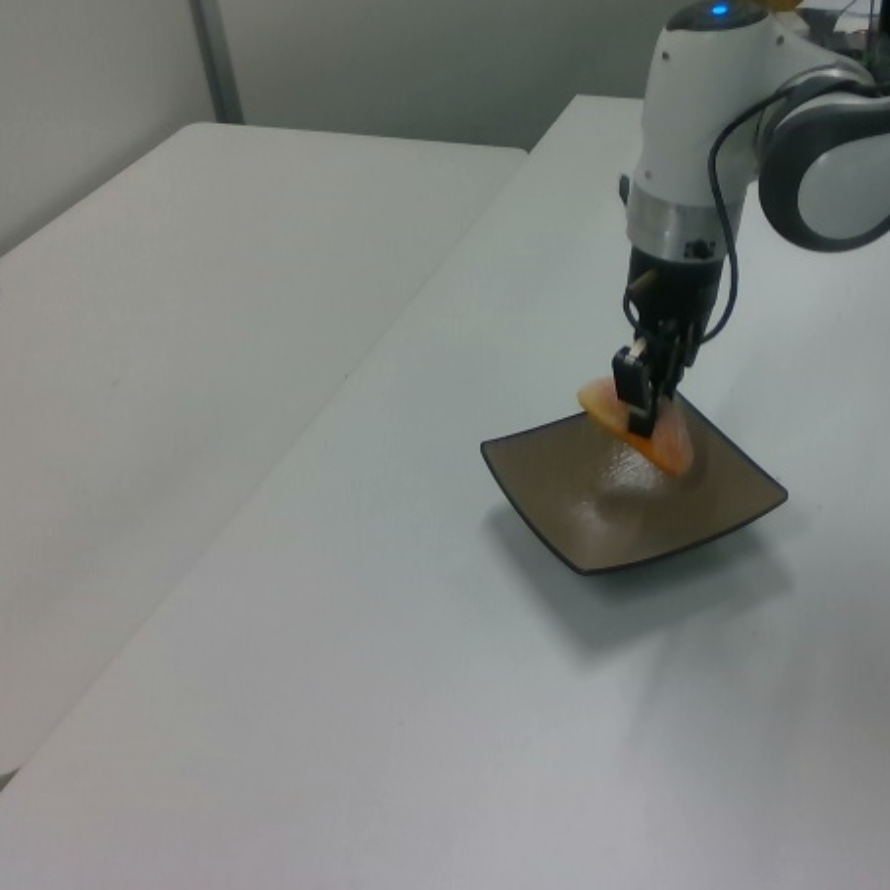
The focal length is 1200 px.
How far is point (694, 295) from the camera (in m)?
0.94
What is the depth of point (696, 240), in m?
0.91
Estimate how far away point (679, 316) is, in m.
0.95
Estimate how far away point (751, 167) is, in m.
0.90
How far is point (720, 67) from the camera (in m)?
0.83
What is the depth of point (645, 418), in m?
1.03
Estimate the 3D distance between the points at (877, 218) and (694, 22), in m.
0.19
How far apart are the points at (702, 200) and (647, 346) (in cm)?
13.5
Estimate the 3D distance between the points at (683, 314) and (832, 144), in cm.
21.2
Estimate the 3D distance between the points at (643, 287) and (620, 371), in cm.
7.1
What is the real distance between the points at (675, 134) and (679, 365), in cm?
23.4
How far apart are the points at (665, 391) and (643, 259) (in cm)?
15.5
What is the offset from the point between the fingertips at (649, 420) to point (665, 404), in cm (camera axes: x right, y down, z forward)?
1.4, -1.4, 0.2
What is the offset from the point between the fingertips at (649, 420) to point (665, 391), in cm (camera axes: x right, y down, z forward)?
1.3, -2.6, -0.5
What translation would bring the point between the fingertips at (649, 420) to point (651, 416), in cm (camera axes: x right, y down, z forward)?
-0.2, -0.3, -3.2
